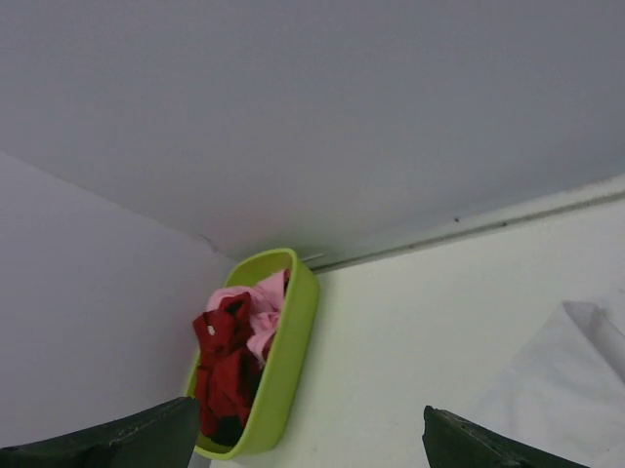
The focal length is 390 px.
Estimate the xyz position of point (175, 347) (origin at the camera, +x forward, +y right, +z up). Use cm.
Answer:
(77.6, -27.4, -23.3)

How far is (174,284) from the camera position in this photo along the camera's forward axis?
2.574 feet

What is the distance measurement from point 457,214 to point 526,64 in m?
0.17

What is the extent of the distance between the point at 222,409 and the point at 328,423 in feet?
0.65

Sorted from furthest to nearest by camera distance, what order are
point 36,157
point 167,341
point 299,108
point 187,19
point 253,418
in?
point 167,341 → point 36,157 → point 253,418 → point 299,108 → point 187,19

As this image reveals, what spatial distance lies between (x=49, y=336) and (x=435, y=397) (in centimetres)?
63.0

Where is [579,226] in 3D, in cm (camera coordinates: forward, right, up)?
(34.6, 24.5, 0.5)

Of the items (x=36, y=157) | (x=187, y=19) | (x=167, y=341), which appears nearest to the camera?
(x=187, y=19)

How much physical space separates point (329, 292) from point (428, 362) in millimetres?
199

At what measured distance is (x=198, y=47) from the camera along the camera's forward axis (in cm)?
39.2

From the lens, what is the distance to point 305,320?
0.59 m

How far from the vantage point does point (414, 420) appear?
410 millimetres

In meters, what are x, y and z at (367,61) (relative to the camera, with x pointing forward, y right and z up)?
(0.374, 0.056, 0.167)

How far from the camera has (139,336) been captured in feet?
2.42

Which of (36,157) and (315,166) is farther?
(36,157)

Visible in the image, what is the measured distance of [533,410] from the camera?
32.8cm

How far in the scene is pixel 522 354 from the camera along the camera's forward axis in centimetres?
34.8

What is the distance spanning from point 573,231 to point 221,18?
38.4cm

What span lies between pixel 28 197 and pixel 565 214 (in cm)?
78.0

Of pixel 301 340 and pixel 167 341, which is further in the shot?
pixel 167 341

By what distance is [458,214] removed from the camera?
17.83 inches

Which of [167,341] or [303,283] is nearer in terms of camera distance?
[303,283]

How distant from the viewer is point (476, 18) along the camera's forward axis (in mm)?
331
